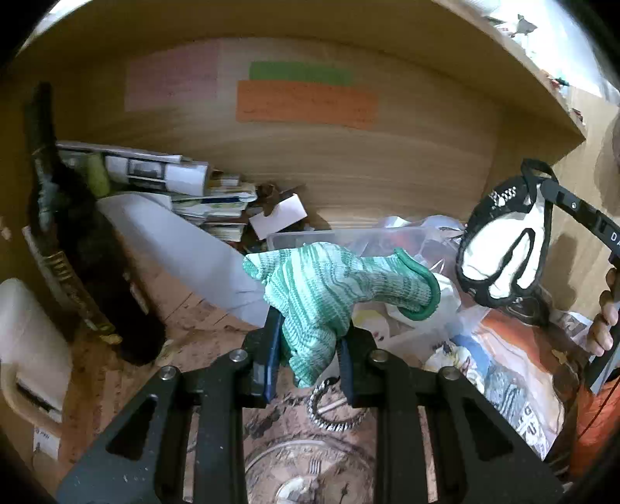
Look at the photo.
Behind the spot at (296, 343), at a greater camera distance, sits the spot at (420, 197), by 33 centimetres.
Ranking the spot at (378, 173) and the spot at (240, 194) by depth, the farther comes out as the spot at (378, 173).
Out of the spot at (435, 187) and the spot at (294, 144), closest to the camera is the spot at (294, 144).
